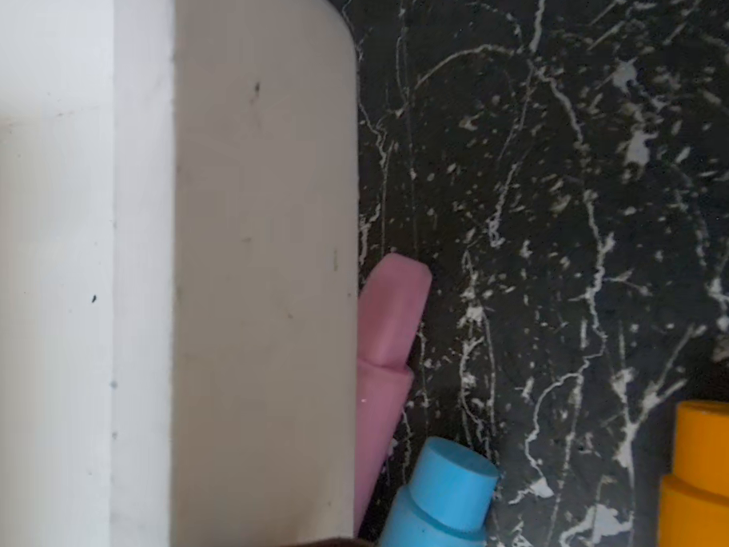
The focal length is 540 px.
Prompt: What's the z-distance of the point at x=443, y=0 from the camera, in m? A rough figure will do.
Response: 0.21 metres

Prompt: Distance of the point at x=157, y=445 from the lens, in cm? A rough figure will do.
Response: 8 centimetres

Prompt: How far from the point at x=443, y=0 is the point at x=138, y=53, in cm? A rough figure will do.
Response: 16 centimetres

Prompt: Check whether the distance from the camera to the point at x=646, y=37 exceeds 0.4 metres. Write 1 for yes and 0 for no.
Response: 0

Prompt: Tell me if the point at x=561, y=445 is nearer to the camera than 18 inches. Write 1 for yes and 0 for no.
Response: 1

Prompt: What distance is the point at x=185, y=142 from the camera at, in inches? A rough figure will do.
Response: 3 inches

